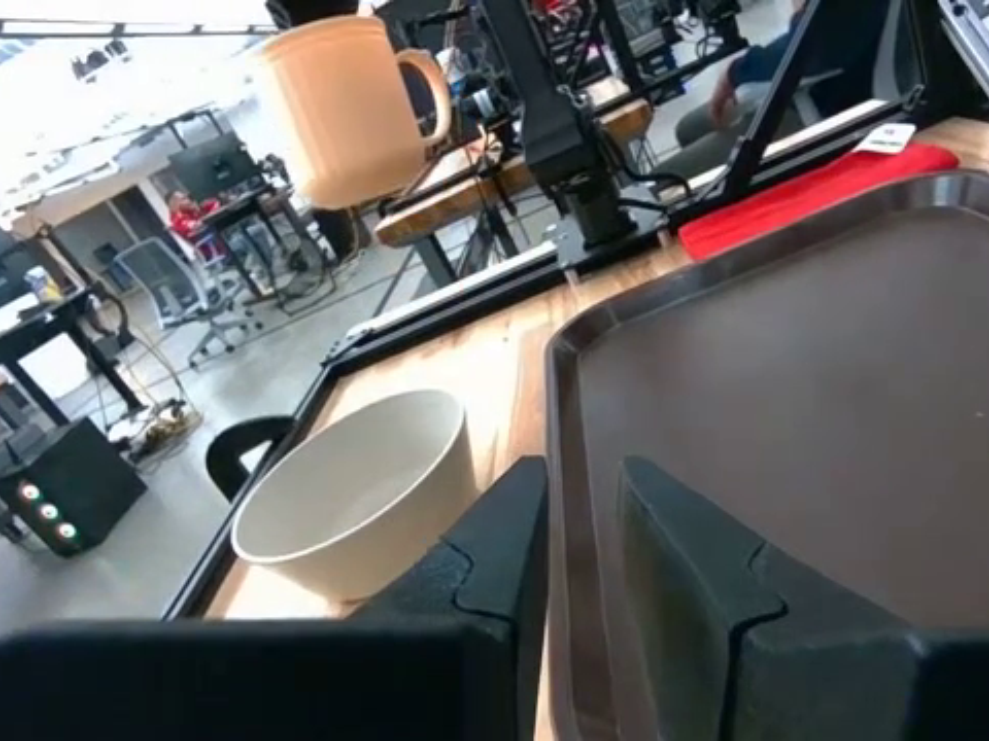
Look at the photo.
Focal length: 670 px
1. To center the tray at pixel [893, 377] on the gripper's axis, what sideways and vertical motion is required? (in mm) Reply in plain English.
To center the tray at pixel [893, 377] on the tool axis, the gripper moves 192 mm right and 73 mm down.
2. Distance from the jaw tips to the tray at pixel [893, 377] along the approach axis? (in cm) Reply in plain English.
In the pointing direction, the distance still to close between the jaws and the tray at pixel [893, 377] is 25.4 cm.
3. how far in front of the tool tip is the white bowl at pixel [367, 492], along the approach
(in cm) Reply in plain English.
Along where the gripper points, the separation between its tips and the white bowl at pixel [367, 492] is 35.2 cm.
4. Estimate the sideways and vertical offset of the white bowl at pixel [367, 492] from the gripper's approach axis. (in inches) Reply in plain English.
To line the gripper up with the white bowl at pixel [367, 492] in its own frame, it should move 5.3 in left and 8.0 in down.
